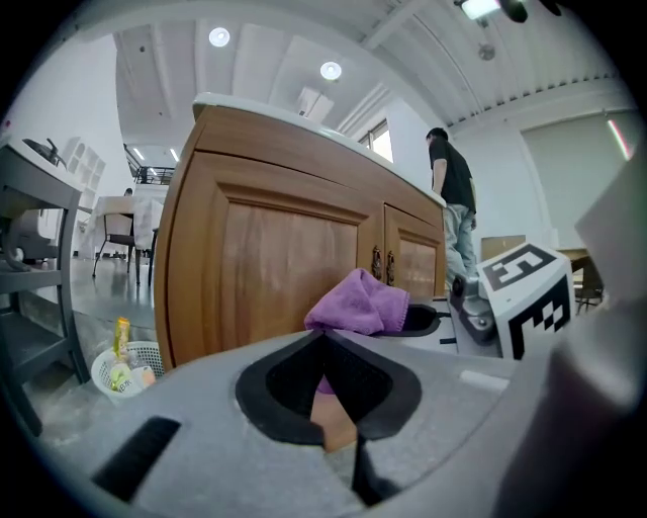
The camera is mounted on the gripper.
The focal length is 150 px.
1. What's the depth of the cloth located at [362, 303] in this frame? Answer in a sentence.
In this image, the depth of the cloth located at [362, 303] is roughly 12.9 cm.
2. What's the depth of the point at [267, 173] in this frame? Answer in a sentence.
In this image, the depth of the point at [267, 173] is roughly 15.4 cm.
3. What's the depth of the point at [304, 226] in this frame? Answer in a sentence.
In this image, the depth of the point at [304, 226] is roughly 18.1 cm.
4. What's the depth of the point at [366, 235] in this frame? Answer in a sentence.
In this image, the depth of the point at [366, 235] is roughly 22.1 cm.
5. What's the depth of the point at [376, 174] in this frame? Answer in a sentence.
In this image, the depth of the point at [376, 174] is roughly 24.0 cm.
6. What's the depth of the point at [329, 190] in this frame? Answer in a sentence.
In this image, the depth of the point at [329, 190] is roughly 19.1 cm.
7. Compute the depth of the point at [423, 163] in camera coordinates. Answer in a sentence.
As far as I can tell, the point at [423, 163] is 228.5 cm from the camera.
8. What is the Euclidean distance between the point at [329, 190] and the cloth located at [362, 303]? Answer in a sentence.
In the real scene, the point at [329, 190] and the cloth located at [362, 303] are separated by 14.4 cm, point to point.
